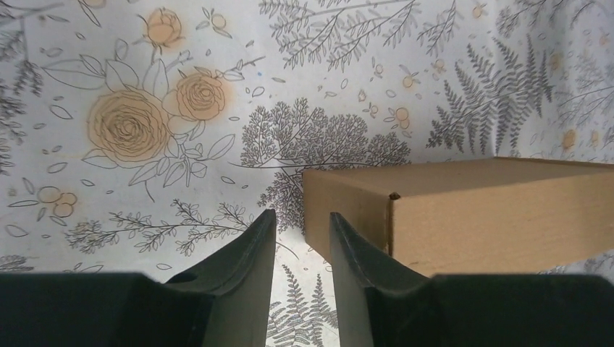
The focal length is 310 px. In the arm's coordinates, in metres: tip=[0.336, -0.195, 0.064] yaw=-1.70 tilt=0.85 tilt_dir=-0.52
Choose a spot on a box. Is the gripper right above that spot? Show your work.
Box: pixel (497, 215)
Where the gripper would land: (270, 197)
Offset right in the image ≈ 0.083 m
Offset up in the image ≈ 0.002 m
Image right, in the arm's axes = (cos(yaw), sin(yaw)) = (cos(-1.70), sin(-1.70)) = (-0.129, -0.992)
Image up, in the arm's axes = (-sin(yaw), cos(yaw)) = (0.992, -0.129)
Move = offset right × image right + offset up × image up = 0.083 × (-0.129, -0.992) + 0.002 × (0.992, -0.129) = (-0.009, -0.083) m
Goal = tip + move = (0.336, -0.195) + (-0.009, -0.083) = (0.327, -0.278) m
Distance to move = √((-0.009)² + (-0.083)²) = 0.083 m
Lined up (within 0.02 m)? 0.083 ≥ 0.02, so no
